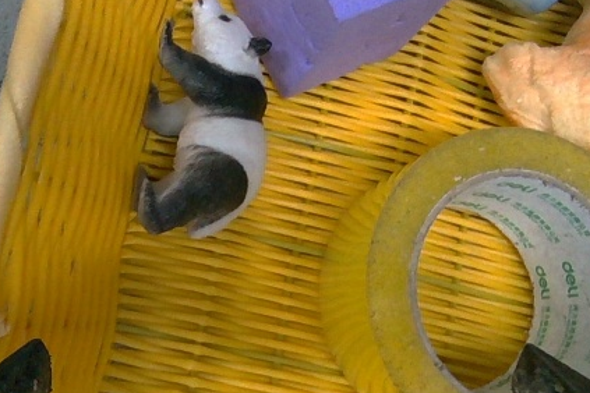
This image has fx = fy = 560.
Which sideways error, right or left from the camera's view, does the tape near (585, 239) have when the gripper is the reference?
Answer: right
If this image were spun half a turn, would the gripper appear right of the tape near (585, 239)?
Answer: yes
